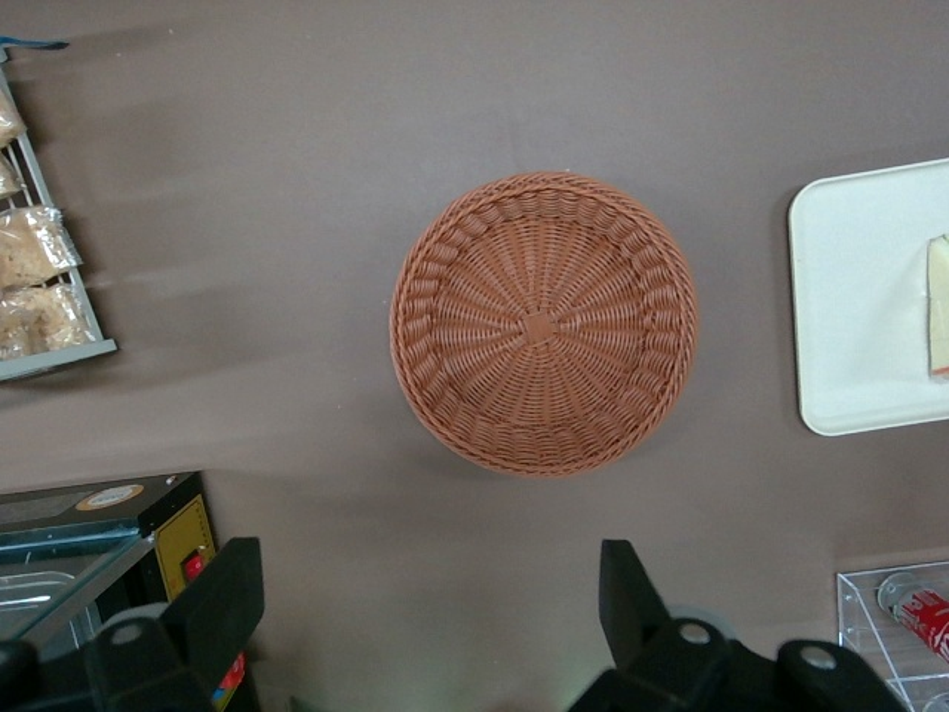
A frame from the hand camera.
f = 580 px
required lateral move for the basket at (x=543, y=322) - Right
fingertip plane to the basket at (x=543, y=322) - 17.1 in
